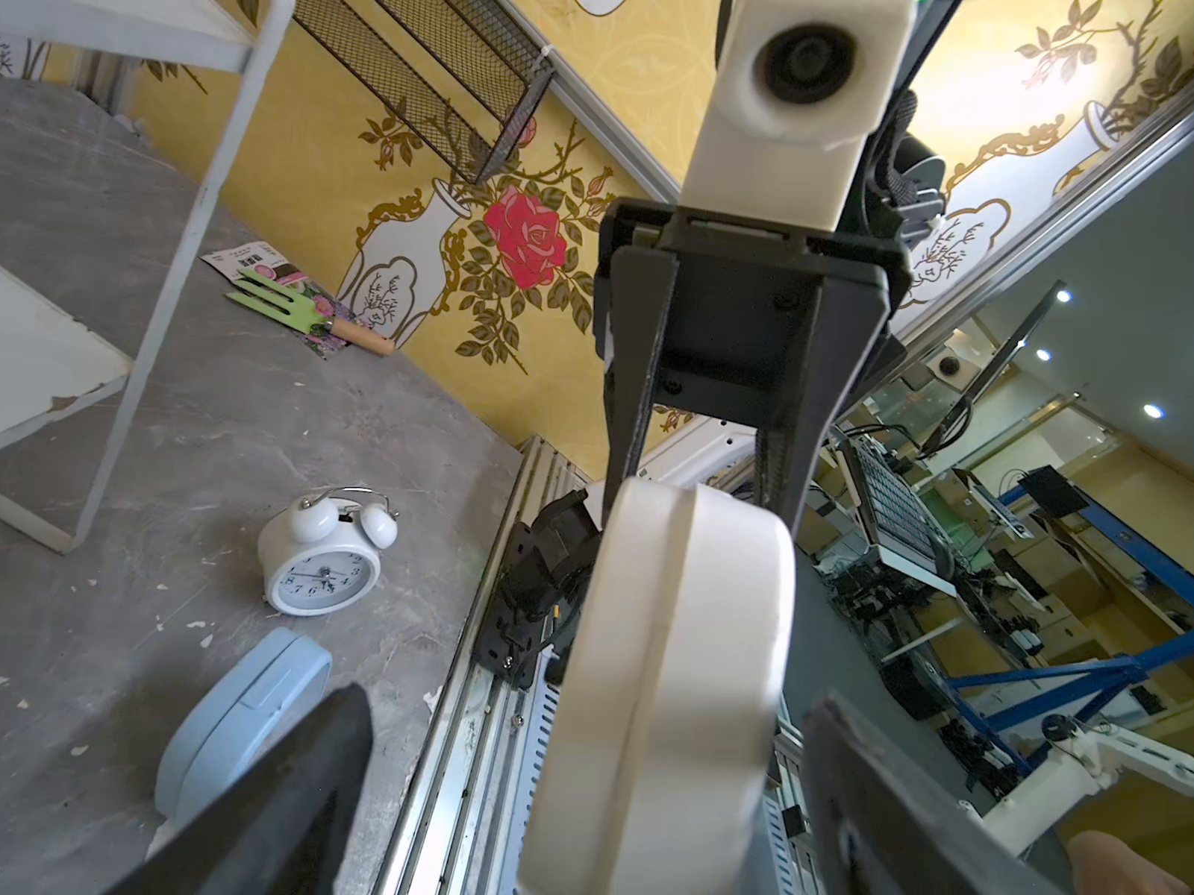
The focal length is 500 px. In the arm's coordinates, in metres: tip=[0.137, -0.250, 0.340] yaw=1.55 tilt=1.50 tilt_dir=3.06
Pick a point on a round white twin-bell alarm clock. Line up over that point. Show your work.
Round white twin-bell alarm clock: pixel (320, 542)
Spot straight below the gripper: (576, 715)
Error right in the picture: about -0.036 m
Error up in the picture: about 0.215 m
Picture right, in the arm's axes = (cos(yaw), sin(yaw)) = (cos(1.55), sin(1.55)) = (0.021, 1.000)
Picture up, in the arm's axes = (-sin(yaw), cos(yaw)) = (-1.000, 0.021)
Move = error right * picture right + error up * picture up = -0.036 * (0.021, 1.000) + 0.215 * (-1.000, 0.021) = (-0.216, -0.031) m
New position = tip + move = (0.137, -0.250) + (-0.216, -0.031) = (-0.079, -0.281) m
Distance to move = sqrt((-0.216)^2 + (-0.031)^2) = 0.218 m
Lined up to begin with (within 0.02 m)? 0.218 >= 0.02, so no
